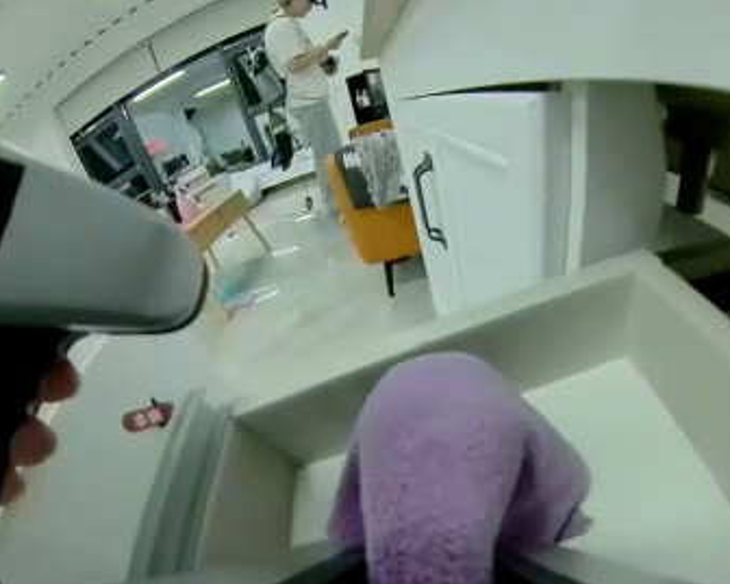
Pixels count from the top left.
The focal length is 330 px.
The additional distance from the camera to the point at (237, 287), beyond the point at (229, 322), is 33.2 centimetres.
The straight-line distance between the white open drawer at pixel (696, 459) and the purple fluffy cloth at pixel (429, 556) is 12.6 centimetres.
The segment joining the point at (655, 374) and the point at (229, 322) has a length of 169.6 centimetres.
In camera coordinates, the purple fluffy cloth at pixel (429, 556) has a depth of 5.8 centimetres.
